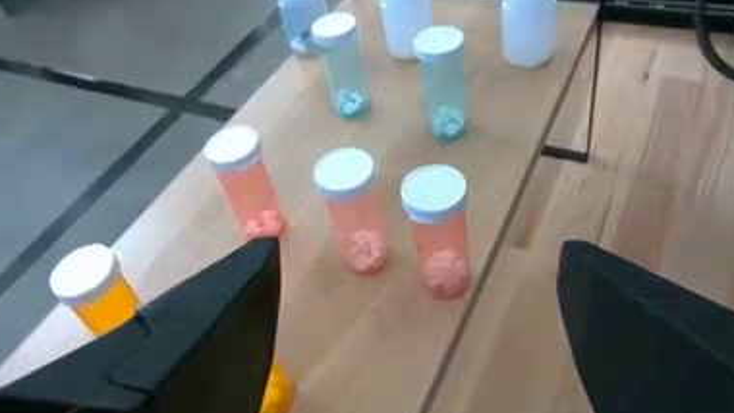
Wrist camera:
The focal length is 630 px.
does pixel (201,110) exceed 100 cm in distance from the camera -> Yes.
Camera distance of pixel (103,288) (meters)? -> About 0.252 m.
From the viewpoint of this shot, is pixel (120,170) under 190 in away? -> Yes.
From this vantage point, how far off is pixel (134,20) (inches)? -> About 110.5 in.
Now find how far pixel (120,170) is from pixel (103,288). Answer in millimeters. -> About 1949 mm.
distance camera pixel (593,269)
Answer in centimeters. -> About 9.4 cm.
